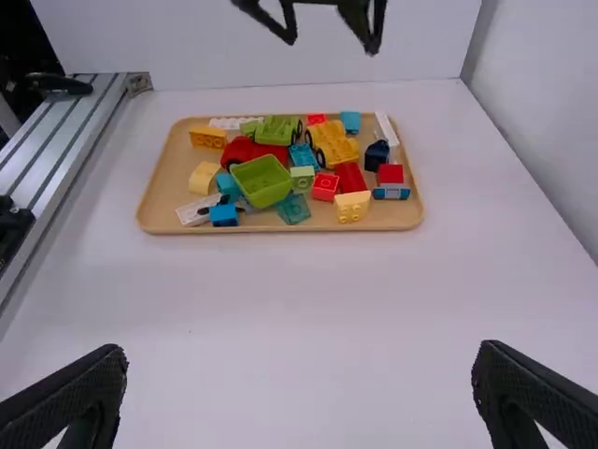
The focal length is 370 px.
- Does the green box @ (263, 178) fit in 0.1 meters of space side to side?
- Yes.
- What's the distance to the pale yellow block @ (202, 177) from the camera position? (Unit: metres)
- Maybe 0.508 meters.
- what depth is the red block @ (324, 187) at
(Unit: metres)
- The red block @ (324, 187) sits about 0.493 meters away.
- What would you say the width of the red block @ (324, 187) is? (Unit: metres)
- It's about 0.032 meters across.
